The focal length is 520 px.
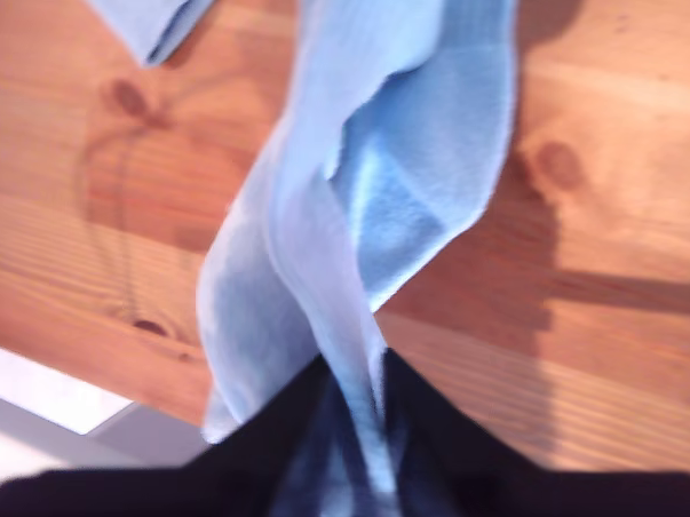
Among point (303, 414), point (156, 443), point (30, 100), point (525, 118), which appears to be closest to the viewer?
point (303, 414)

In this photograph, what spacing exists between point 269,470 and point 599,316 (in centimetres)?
12.8

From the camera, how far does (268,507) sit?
7.0cm

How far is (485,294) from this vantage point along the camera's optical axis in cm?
17.4

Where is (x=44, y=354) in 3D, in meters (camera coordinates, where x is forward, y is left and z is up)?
(0.260, 0.149, -0.047)

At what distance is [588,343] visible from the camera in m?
0.168

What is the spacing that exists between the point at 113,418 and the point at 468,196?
0.208 m

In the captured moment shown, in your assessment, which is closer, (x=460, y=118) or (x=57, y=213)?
(x=460, y=118)

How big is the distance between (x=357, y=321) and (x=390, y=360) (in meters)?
0.016

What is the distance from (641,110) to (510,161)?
3.6 centimetres

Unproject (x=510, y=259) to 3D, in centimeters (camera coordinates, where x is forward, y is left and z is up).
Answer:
(16.8, -5.4, 0.0)

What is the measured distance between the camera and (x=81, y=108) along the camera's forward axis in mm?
206

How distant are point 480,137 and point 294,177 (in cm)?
5.8

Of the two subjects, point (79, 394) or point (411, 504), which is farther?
point (79, 394)

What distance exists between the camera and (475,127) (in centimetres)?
14.4

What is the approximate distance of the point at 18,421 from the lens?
0.277 m

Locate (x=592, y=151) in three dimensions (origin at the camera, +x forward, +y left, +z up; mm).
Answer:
(150, -72, 31)

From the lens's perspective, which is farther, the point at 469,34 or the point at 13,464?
the point at 13,464

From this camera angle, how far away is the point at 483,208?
0.166 metres

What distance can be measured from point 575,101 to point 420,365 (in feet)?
0.336

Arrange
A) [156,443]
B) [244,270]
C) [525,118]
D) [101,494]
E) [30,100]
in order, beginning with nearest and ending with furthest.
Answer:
[101,494]
[244,270]
[525,118]
[30,100]
[156,443]

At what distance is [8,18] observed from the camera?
8.04 inches

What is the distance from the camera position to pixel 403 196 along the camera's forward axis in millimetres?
155
